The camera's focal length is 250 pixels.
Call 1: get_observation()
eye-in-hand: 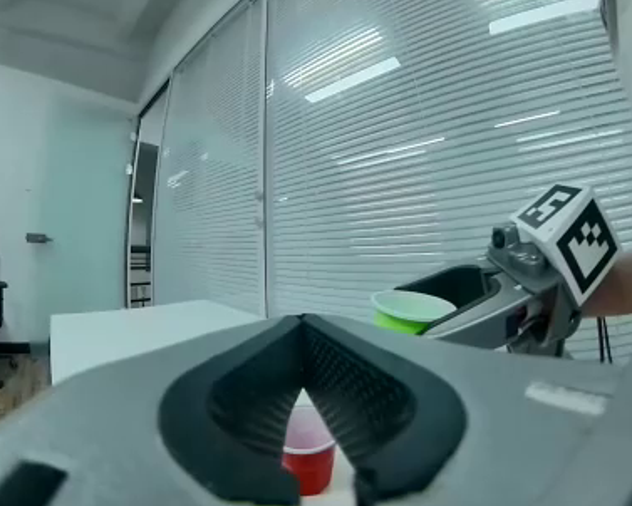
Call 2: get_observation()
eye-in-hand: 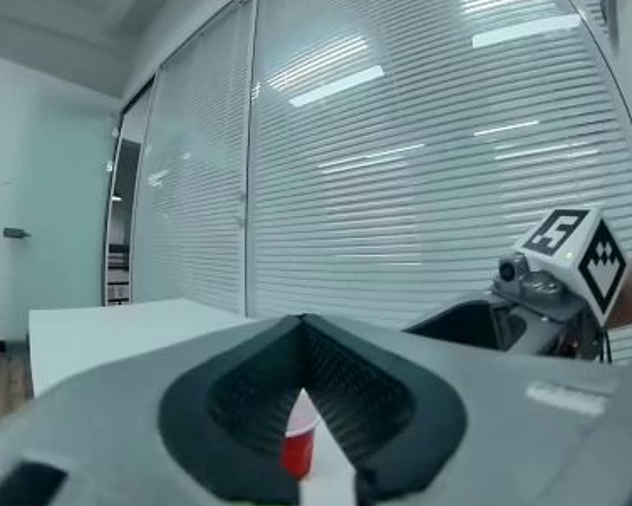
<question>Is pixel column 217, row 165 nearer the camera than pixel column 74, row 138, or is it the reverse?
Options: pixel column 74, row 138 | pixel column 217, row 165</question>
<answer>pixel column 217, row 165</answer>
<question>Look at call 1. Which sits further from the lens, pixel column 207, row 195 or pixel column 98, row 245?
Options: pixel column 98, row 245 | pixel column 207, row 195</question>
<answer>pixel column 98, row 245</answer>
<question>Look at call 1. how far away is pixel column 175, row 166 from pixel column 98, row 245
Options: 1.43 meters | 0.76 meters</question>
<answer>1.43 meters</answer>
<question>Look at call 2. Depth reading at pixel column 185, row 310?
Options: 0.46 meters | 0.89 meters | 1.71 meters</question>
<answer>0.89 meters</answer>
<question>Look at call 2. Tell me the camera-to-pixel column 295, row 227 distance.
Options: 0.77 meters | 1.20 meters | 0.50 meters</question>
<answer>0.77 meters</answer>
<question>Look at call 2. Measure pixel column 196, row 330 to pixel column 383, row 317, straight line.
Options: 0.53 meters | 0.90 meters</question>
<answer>0.53 meters</answer>
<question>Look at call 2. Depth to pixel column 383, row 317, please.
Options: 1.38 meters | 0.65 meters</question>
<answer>0.65 meters</answer>
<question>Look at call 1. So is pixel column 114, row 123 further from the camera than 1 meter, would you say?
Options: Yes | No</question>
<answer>Yes</answer>
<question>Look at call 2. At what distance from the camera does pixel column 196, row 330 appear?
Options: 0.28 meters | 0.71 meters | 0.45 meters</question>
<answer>0.71 meters</answer>
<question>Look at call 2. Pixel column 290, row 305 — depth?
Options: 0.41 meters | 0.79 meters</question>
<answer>0.79 meters</answer>
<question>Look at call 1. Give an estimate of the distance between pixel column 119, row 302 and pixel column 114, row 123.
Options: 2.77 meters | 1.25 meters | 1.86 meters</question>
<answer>1.86 meters</answer>
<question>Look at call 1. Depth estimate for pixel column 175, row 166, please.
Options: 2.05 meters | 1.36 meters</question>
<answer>1.36 meters</answer>
